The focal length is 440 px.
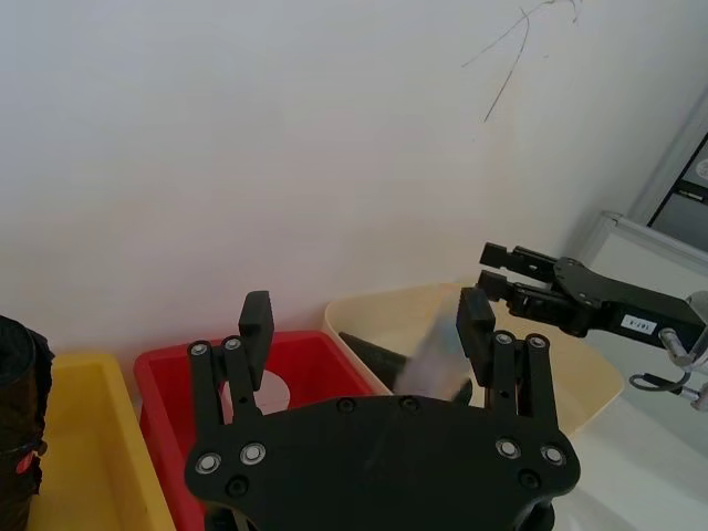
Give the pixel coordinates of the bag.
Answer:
(17, 420)

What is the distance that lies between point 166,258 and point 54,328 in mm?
86

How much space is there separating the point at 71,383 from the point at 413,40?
1.258ft

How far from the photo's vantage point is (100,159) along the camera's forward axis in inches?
10.34

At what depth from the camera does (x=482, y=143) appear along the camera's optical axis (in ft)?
1.718

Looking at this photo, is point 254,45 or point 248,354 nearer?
point 248,354

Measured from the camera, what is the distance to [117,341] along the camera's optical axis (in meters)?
0.333

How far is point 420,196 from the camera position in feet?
1.650

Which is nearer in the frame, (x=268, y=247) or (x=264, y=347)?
(x=264, y=347)

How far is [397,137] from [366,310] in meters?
0.220

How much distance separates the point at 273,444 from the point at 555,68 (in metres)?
0.581

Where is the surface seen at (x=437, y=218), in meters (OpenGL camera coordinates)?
(0.107, 0.061, -0.553)

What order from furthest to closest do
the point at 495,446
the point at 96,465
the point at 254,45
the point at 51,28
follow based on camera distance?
the point at 96,465 → the point at 254,45 → the point at 51,28 → the point at 495,446

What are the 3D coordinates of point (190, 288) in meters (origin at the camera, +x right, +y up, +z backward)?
(-0.132, -0.017, -0.354)

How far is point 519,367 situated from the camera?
0.460ft

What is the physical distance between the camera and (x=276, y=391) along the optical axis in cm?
34.6

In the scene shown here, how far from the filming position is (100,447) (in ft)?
1.079

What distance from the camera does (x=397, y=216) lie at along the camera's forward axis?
495 millimetres
